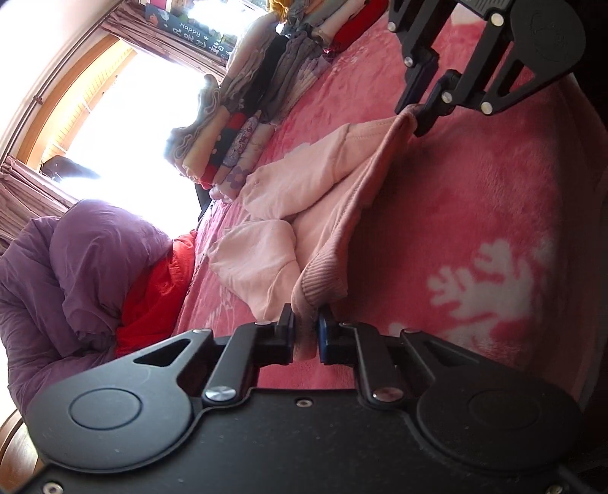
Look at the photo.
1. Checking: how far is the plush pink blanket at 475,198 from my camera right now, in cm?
about 13.1 cm
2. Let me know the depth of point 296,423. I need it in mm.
about 52 mm
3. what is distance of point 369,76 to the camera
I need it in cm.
about 33.7 cm
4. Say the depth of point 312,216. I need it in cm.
about 26.2 cm
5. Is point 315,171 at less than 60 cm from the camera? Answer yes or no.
yes
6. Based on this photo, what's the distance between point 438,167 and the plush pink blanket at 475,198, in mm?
about 40 mm
